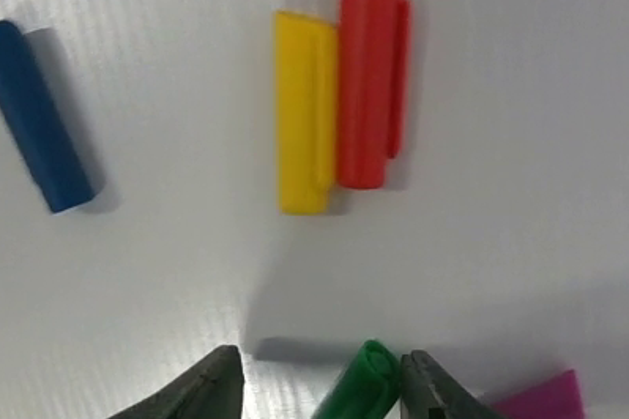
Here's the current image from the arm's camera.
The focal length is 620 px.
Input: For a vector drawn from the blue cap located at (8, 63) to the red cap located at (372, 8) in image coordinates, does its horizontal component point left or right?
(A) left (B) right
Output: B
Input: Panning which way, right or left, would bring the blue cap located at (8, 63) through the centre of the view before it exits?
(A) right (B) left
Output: B
